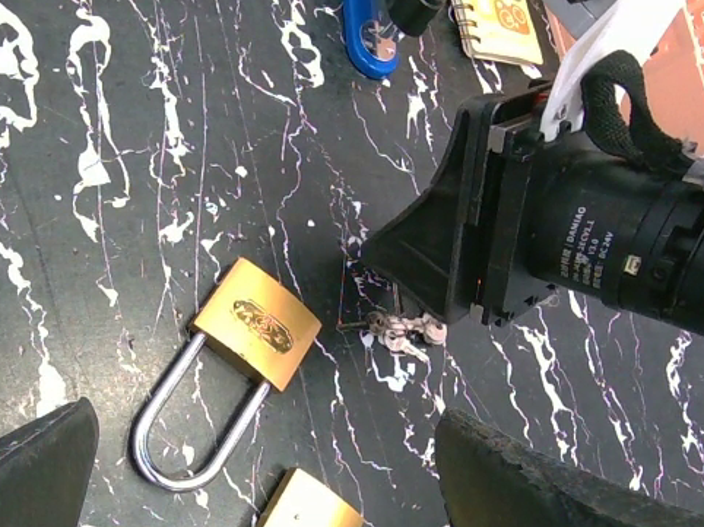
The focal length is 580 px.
Operator: Does the distance from the fingertips to the brass padlock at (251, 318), in a straight line, come to more than 3 in?
(a) No
(b) Yes
Robot: b
Operator: In this wrist-camera image, is the yellow notepad closer to the camera than the brass padlock or farther from it?
(a) closer
(b) farther
Robot: b
Operator: Picture-wise, does getting the yellow notepad to the brass padlock require moving it down or up?
(a) up
(b) down
Robot: b
